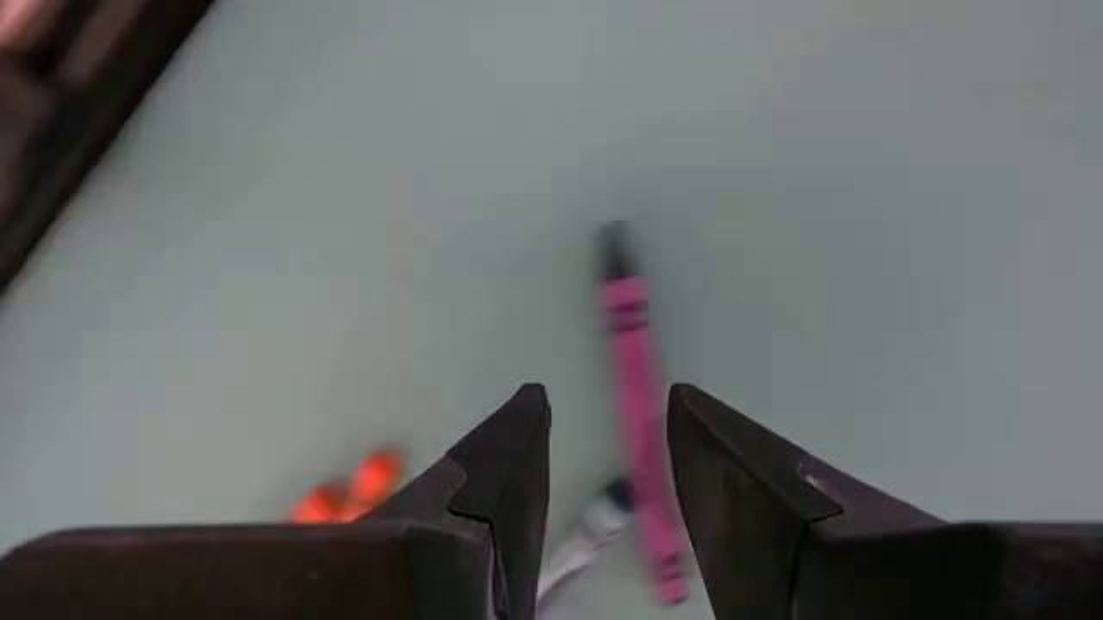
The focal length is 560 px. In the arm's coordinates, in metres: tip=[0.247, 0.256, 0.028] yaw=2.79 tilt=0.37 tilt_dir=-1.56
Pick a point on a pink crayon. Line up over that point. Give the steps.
Pink crayon: at (631, 431)
Going straight down, the gripper lands at: (614, 388)
Error right in the picture ≈ 0.004 m
Error up in the picture ≈ -0.011 m
Picture right, in the arm's axes = (cos(yaw), sin(yaw)) = (cos(2.79), sin(2.79)) = (-0.939, 0.344)
Picture up, in the arm's axes = (-sin(yaw), cos(yaw)) = (-0.344, -0.939)
Move = error right × picture right + error up × picture up = 0.004 × (-0.939, 0.344) + (-0.011) × (-0.344, -0.939) = (0.000, 0.012) m
Target = tip + move = (0.247, 0.256) + (0.000, 0.012) = (0.247, 0.268) m
Distance to move = √(0.000² + 0.012²) = 0.012 m
Lined up before the move (within 0.02 m)? 0.012 < 0.02, so yes
